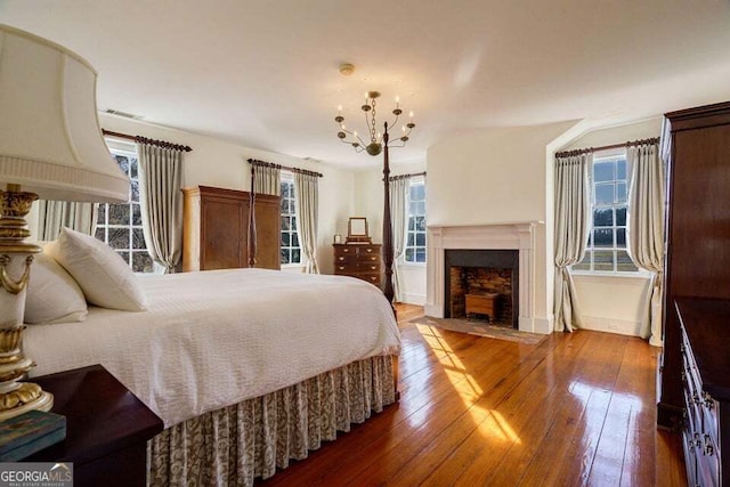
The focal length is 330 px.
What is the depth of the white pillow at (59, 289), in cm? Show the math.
Opposite edges: (42, 253), (42, 324)
Actual span ≈ 23.8 cm
Span in the image = 324 - 253 = 71 px
Distance = focal length × actual span / span in the image = 330 × 23.8 / 71 = 110.6 cm
